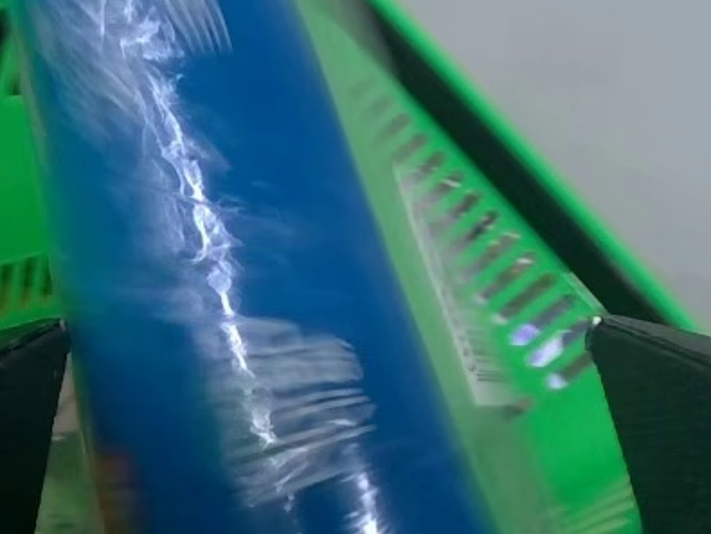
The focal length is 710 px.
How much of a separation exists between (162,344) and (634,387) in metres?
0.06

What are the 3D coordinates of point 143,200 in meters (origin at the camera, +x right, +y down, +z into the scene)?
(-0.028, -0.009, 0.092)

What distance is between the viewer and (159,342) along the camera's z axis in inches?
3.37

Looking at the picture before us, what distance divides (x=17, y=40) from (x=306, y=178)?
0.06m

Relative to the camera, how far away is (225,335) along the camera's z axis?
0.08m

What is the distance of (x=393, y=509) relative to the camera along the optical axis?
7.7 cm

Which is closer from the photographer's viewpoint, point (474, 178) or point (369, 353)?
point (369, 353)

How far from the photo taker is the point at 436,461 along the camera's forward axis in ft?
0.27

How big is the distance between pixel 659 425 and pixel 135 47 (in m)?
0.09

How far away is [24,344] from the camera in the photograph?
0.08m

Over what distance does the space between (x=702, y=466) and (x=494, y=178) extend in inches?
11.46

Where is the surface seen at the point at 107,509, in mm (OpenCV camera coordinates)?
(-32, 32, 88)

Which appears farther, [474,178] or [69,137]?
[474,178]

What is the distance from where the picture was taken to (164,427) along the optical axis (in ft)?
0.27

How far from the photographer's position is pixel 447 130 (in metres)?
0.37

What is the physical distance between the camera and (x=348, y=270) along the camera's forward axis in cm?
9.1

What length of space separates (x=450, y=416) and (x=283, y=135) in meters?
0.04

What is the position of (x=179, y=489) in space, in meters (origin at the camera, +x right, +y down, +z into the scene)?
(-0.020, 0.026, 0.079)

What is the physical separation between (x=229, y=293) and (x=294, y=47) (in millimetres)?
41

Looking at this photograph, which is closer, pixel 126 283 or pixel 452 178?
pixel 126 283

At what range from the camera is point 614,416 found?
0.330ft
